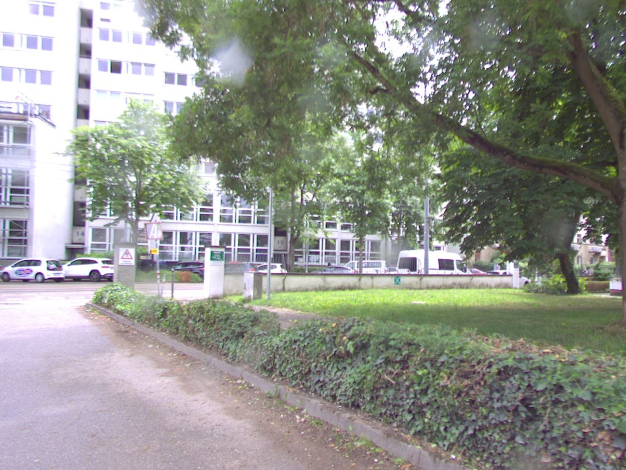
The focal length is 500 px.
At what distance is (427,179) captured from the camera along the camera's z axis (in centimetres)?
1680

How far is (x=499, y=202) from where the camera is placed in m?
12.6

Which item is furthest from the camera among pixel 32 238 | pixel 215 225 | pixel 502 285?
pixel 215 225

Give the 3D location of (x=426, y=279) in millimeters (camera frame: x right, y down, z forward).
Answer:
(5600, 2136, 23986)

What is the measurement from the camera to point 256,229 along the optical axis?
1966 inches

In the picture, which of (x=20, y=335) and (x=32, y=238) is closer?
(x=20, y=335)

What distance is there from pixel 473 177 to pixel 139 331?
9.54 meters

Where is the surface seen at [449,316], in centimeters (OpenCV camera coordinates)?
(322, 185, 1136)

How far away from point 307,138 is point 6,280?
1252 inches

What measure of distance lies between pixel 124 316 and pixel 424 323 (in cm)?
660

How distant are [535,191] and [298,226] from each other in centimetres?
3672

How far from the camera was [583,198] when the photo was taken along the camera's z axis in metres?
12.2

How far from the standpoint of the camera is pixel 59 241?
4458 centimetres

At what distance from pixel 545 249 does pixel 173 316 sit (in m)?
8.88

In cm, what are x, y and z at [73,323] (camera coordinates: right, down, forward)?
(-543, 197, 1189)

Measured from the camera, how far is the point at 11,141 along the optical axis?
3973 centimetres

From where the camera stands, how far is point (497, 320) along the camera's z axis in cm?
1041

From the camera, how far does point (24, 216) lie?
39.4 m

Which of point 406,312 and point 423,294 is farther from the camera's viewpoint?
point 423,294

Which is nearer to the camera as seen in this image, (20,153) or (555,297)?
(555,297)

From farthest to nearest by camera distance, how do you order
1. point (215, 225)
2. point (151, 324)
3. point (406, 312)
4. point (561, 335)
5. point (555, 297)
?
point (215, 225) > point (555, 297) > point (406, 312) > point (151, 324) > point (561, 335)

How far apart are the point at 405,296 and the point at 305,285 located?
13.4ft

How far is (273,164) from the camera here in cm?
1376
